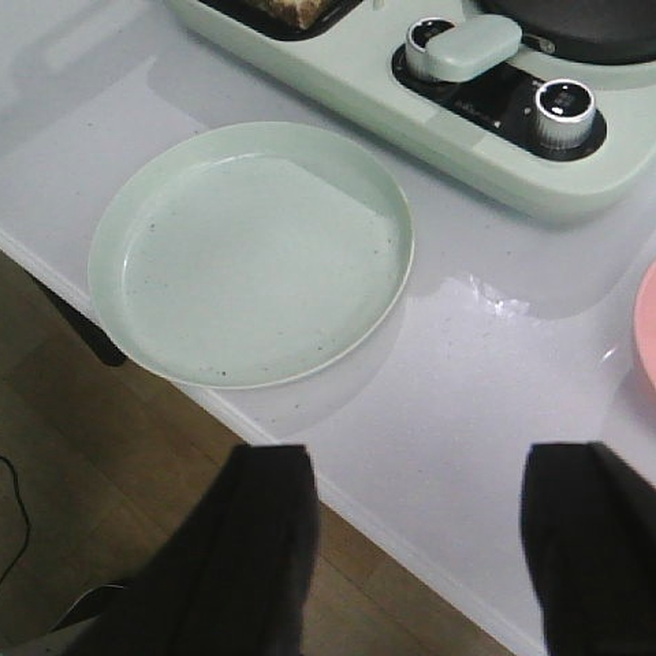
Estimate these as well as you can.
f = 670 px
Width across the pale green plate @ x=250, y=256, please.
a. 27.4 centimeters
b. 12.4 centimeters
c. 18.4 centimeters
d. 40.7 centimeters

c.

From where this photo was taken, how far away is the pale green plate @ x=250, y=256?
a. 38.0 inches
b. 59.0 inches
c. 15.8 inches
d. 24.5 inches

c.

